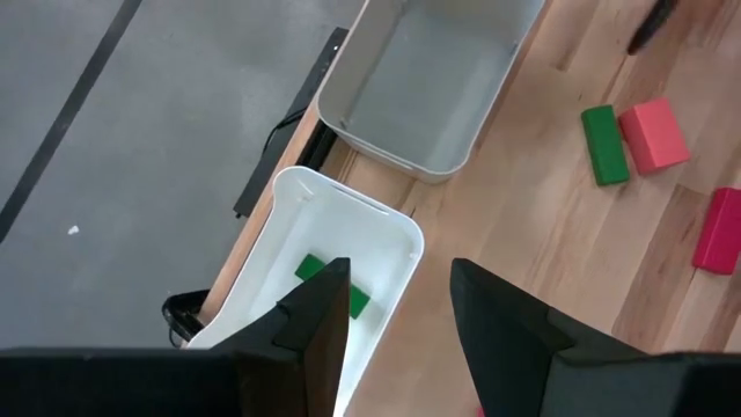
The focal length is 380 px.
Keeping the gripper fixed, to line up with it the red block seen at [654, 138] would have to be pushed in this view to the left.
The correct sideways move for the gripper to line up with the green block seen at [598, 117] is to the right.
